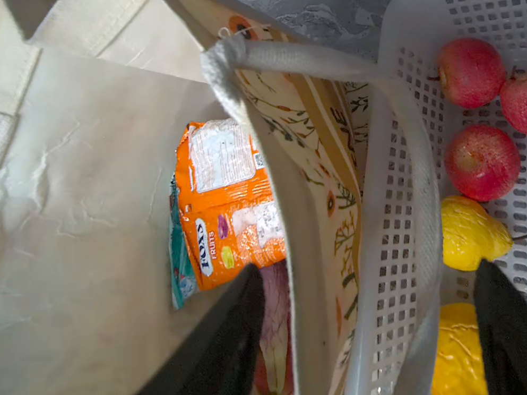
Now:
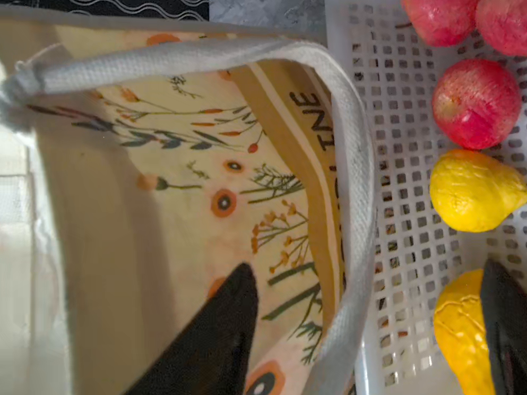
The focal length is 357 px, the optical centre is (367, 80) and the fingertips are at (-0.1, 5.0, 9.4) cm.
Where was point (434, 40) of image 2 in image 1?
[463, 100]
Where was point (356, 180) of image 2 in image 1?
[425, 208]
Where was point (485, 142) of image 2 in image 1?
[489, 196]
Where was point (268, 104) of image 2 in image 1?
[319, 115]
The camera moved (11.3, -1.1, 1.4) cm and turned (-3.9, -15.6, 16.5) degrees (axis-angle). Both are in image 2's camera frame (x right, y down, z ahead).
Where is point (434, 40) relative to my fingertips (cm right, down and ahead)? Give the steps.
Match in image 1: (463, 100)
Lens distortion: small
With the camera's turn undone = (463, 100) rotated by (3.9, 15.6, -16.5) degrees = (576, 30)
Shift in x = 576 − 434 = 142 px
Pixels from centre = 576 − 367 = 209 px
Depth = (focal length × move right − pixels from centre × move ahead) / shift = (357 × 11.3 − 209 × 1.4) / 142 = (4034.1 − 292.6) / 142 = 3741.5 / 142 = 26.3 cm
Right of the camera ≈ 4.9 cm
Down from the camera ≈ -2.8 cm
From the fingertips = (right, down, depth) − fingertips = (4.9, -2.8, 26.3) − (-0.1, 5.0, 9.4) = (5.0, -7.8, 16.9) cm
Between the fingers? no
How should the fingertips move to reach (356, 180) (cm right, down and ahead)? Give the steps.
Match in image 1: (425, 208)
Lens distortion: small
With the camera's turn undone = (425, 208) rotated by (3.9, 15.6, -16.5) degrees = (563, 155)
Shift in x = 563 − 356 = 207 px
Pixels from centre = 563 − 367 = 196 px
Depth = (focal length × move right − pixels from centre × move ahead) / shift = (357 × 11.3 − 196 × 1.4) / 207 = (4034.1 − 274.4) / 207 = 3759.7 / 207 = 18.2 cm
Right of the camera ≈ -0.6 cm
Down from the camera ≈ 4.8 cm
From the fingertips = (right, down, depth) − fingertips = (-0.6, 4.8, 18.2) − (-0.1, 5.0, 9.4) = (-0.5, -0.2, 8.8) cm
Between the fingers? no
